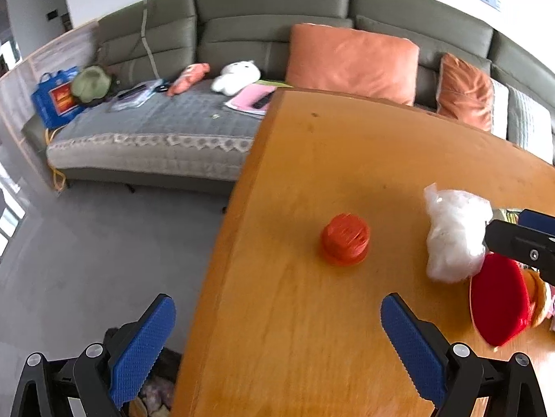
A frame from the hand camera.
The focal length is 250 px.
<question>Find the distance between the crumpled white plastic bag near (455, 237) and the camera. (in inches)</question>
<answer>~6.8 in</answer>
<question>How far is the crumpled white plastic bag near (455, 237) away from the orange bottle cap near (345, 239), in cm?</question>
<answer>~9.7 cm</answer>
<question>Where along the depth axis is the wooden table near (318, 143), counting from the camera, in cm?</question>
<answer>~30.2 cm</answer>
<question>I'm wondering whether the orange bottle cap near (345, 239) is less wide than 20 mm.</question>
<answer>no</answer>
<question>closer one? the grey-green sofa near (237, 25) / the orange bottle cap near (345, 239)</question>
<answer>the orange bottle cap</answer>
